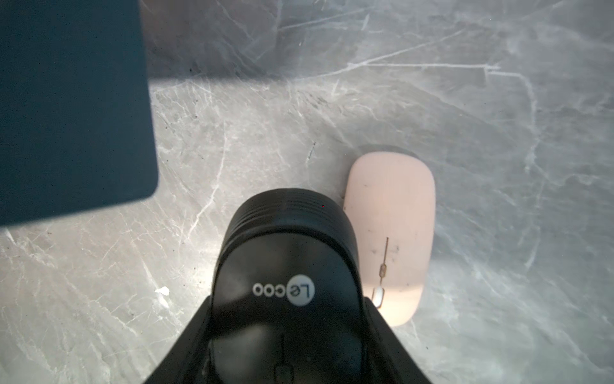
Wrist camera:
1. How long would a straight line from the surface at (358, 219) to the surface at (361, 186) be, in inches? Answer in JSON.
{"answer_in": 0.8}
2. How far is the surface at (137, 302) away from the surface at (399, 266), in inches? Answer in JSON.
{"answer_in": 8.8}
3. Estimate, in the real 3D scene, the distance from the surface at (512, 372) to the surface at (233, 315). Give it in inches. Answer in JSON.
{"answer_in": 7.9}
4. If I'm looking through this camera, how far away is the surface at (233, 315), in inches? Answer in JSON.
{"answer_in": 2.8}
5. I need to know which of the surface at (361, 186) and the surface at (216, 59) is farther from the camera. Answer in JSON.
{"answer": "surface at (216, 59)"}
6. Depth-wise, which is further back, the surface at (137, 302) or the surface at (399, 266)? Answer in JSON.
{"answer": "surface at (137, 302)"}
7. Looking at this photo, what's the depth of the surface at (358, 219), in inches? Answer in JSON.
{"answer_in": 5.6}
